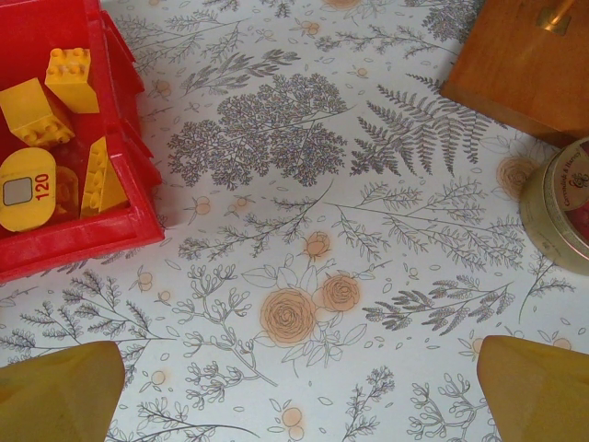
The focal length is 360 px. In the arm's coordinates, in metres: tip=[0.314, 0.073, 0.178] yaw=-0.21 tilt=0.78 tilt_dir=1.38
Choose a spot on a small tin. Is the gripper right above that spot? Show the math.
Small tin: pixel (561, 207)
Spot straight below the gripper: (303, 351)
Error right in the image ≈ 0.177 m
Error up in the image ≈ 0.088 m
Image right, in the arm's axes = (cos(yaw), sin(yaw)) = (cos(-0.21), sin(-0.21)) = (0.978, -0.208)
Image up, in the arm's axes = (-sin(yaw), cos(yaw)) = (0.208, 0.978)
Move = error right × image right + error up × image up = 0.177 × (0.978, -0.208) + 0.088 × (0.208, 0.978) = (0.191, 0.049) m
Goal = tip + move = (0.314, 0.073) + (0.191, 0.049) = (0.505, 0.122) m
Length of the move = √(0.191² + 0.049²) = 0.197 m
Lined up (within 0.02 m)? 0.197 ≥ 0.02, so no
